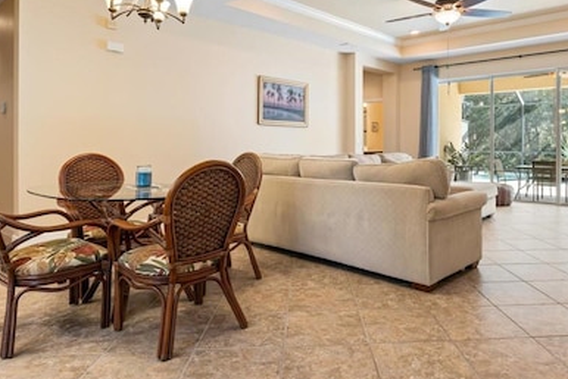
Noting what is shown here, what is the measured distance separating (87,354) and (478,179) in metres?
7.25

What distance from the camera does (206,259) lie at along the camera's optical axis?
227 cm

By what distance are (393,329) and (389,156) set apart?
3573 mm

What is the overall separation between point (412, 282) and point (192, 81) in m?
3.80

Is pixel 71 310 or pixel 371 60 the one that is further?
pixel 371 60

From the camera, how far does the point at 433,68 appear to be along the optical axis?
7.60m

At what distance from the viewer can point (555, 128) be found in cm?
646

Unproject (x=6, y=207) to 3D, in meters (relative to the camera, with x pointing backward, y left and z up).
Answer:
(-5.05, 3.01, -0.17)

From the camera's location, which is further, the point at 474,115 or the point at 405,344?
the point at 474,115

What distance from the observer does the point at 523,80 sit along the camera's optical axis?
6.75m

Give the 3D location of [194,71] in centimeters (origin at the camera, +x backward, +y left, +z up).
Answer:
(-539, 111, 154)

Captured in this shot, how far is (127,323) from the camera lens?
8.50ft

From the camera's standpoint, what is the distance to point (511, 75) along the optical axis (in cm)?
678

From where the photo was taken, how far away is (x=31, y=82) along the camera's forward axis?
4239 mm

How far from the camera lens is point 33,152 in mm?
4309

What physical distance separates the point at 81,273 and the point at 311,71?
524 cm

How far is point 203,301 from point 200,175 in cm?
111

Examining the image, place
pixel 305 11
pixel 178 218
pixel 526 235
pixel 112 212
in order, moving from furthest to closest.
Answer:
1. pixel 305 11
2. pixel 526 235
3. pixel 112 212
4. pixel 178 218

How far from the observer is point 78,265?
2375 millimetres

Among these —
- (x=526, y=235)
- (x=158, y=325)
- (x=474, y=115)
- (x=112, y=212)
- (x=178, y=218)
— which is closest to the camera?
(x=178, y=218)

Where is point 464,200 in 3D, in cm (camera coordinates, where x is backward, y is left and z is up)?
(-301, -137, -8)

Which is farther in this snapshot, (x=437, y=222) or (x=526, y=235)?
(x=526, y=235)

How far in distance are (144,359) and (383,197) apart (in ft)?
5.87
